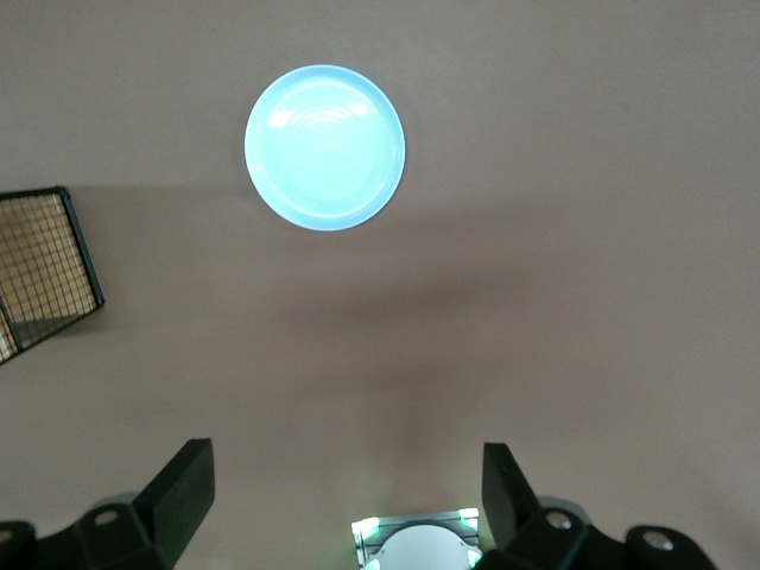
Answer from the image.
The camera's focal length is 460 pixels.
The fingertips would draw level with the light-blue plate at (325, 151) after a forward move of 16.0 in.
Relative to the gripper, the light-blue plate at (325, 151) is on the left.
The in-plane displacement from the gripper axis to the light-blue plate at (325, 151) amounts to 2.1 in left and 6.9 in up.
